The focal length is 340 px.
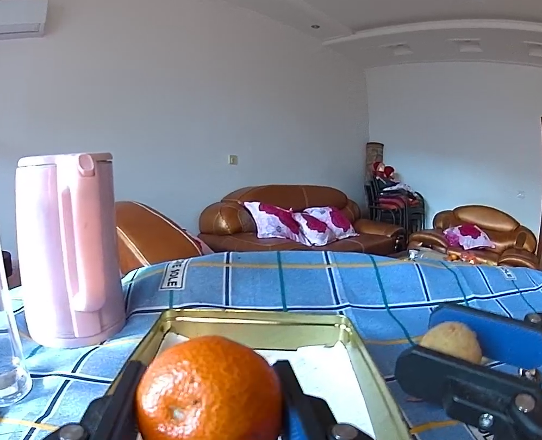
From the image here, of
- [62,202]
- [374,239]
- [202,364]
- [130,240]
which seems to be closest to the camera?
[202,364]

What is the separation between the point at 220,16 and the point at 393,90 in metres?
2.698

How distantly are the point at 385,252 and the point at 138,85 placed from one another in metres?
2.676

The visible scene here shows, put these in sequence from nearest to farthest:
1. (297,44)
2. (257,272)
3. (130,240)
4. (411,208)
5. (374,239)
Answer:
(257,272), (130,240), (374,239), (297,44), (411,208)

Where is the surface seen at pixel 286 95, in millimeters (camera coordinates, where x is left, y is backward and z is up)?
(-216, -3508, 1377)

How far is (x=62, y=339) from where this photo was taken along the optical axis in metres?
0.309

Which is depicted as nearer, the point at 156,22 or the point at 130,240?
the point at 130,240

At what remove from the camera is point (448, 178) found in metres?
3.938

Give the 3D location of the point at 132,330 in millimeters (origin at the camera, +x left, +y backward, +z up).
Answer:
(171, -371, -135)

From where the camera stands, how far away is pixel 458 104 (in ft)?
12.307

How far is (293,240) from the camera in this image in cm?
256.6

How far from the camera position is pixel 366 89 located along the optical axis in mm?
4665

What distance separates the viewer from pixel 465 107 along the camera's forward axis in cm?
368.4

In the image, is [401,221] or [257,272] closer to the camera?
[257,272]

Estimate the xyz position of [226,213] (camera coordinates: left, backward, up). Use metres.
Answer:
(0.356, -2.696, 0.052)

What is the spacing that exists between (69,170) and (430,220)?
14.849 ft

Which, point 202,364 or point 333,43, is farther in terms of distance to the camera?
point 333,43

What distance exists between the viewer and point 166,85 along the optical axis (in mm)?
2536

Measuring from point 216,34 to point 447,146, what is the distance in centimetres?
307.8

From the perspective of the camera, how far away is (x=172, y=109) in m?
2.590

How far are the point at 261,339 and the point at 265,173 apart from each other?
3.071 meters

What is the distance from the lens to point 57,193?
291 millimetres

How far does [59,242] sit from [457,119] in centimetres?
464.3
